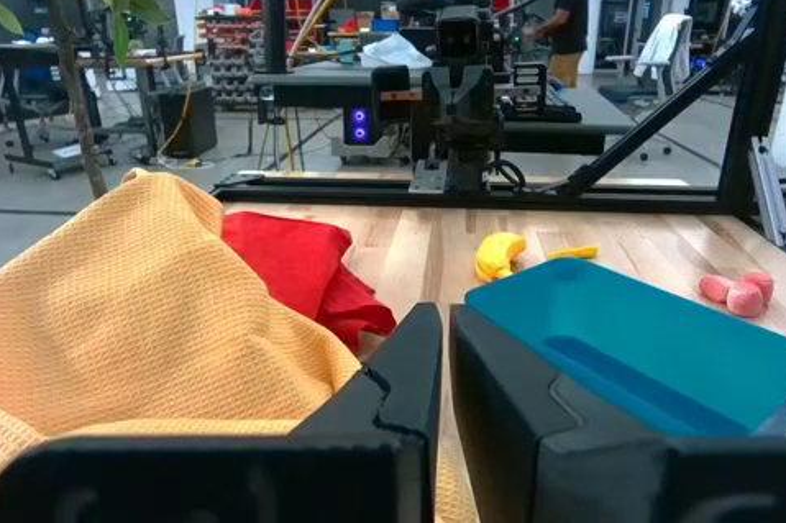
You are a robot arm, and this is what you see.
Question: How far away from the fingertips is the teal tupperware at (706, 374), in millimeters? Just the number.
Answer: 313

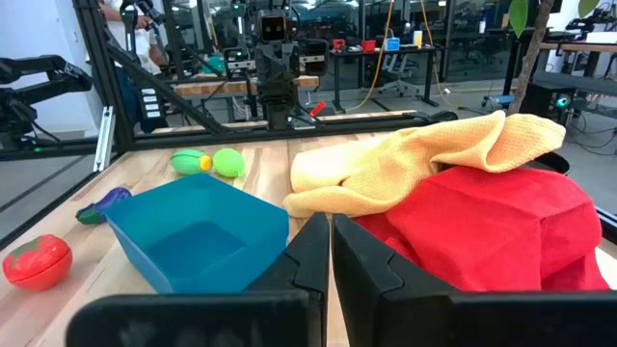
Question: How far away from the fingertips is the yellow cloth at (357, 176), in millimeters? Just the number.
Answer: 305

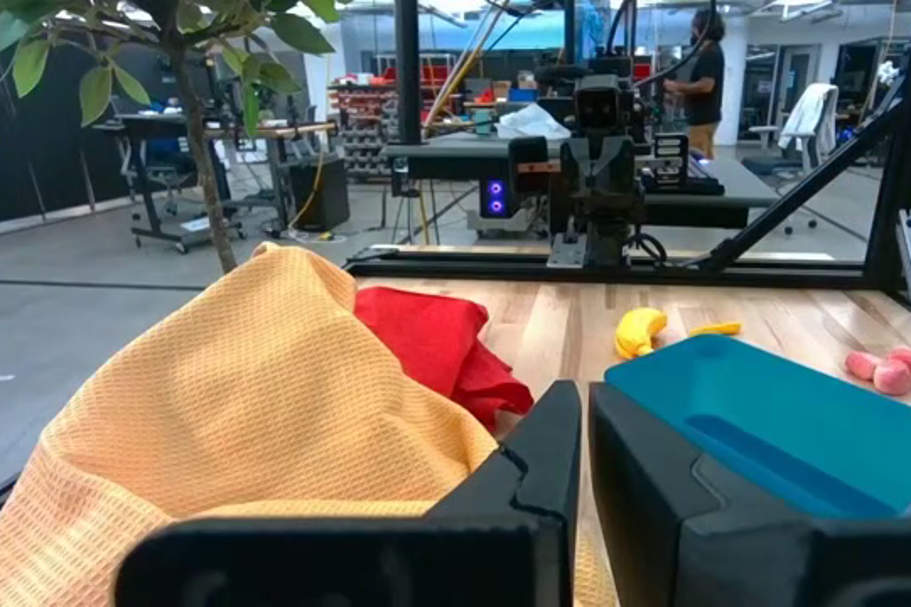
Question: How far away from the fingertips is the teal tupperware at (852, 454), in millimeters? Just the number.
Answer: 317

